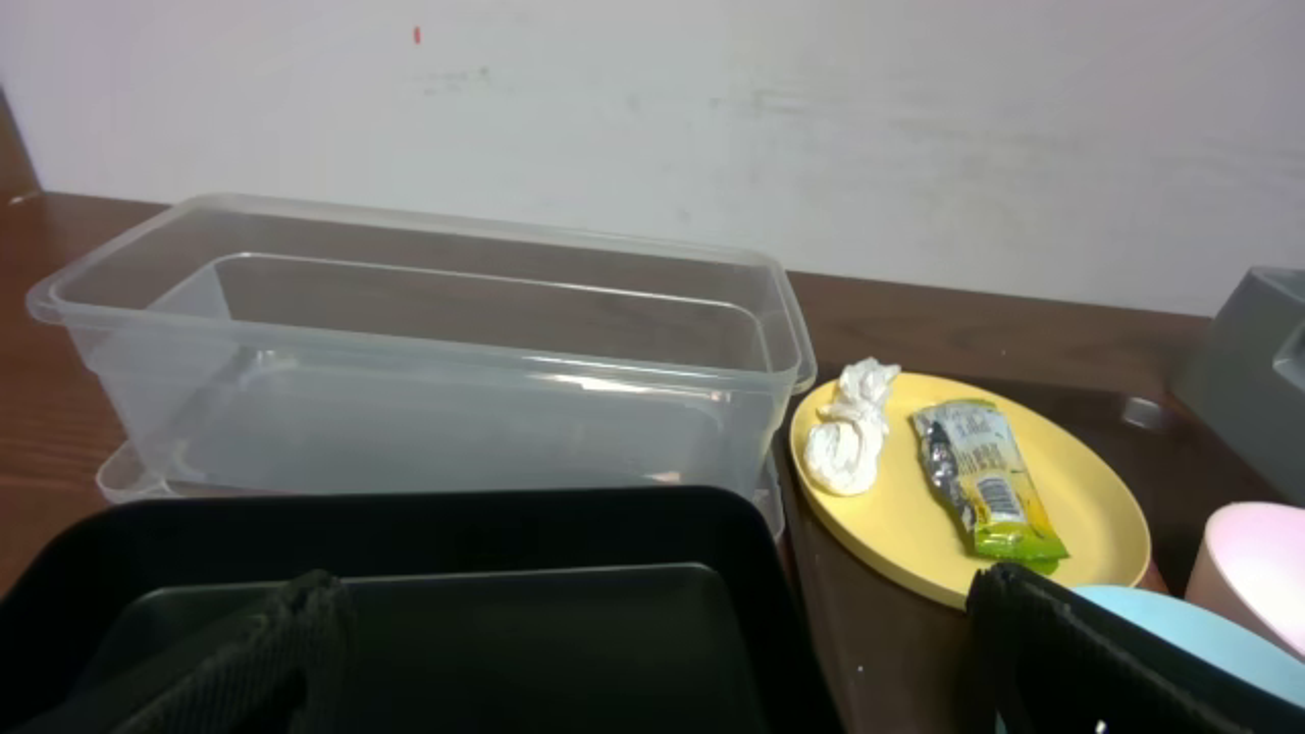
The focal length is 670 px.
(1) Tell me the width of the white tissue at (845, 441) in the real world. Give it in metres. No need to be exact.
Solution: ~0.03 metres
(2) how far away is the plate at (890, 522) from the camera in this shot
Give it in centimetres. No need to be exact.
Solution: ~34 centimetres
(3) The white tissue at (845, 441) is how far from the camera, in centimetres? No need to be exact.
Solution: ~36 centimetres
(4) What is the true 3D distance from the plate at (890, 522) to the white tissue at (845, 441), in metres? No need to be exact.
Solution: ~0.05 metres
